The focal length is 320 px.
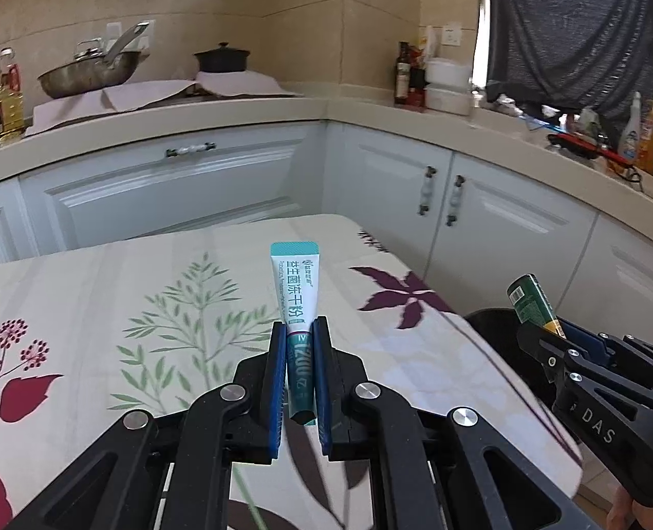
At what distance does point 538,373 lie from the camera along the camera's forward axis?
0.433 meters

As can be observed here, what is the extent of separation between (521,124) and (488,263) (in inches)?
24.40

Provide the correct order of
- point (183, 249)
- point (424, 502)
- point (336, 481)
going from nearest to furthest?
point (424, 502) < point (336, 481) < point (183, 249)

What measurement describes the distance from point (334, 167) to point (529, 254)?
58.6 centimetres

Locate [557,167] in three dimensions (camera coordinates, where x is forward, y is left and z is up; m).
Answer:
(0.435, -0.422, 0.168)

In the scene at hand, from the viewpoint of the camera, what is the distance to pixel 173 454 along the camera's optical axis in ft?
0.197

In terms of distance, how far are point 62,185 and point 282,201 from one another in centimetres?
58.4

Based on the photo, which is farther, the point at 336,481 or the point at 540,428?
the point at 540,428

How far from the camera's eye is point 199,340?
27.1 centimetres

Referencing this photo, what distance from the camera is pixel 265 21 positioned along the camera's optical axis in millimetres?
1011

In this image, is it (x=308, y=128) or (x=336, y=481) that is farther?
(x=308, y=128)

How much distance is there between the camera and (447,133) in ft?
1.924

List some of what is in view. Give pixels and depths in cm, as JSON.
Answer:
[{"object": "L-shaped counter", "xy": [191, 118], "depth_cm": 57.5}, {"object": "dark bin", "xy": [494, 324], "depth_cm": 45.8}, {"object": "flowered tablecloth", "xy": [88, 309], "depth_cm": 27.8}]

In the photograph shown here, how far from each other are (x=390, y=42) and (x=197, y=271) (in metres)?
1.070

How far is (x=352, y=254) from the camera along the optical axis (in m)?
0.425

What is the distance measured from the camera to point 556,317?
15.8 centimetres

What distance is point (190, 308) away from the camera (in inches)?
12.06

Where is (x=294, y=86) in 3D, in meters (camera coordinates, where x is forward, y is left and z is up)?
(1.035, 0.110, 0.663)
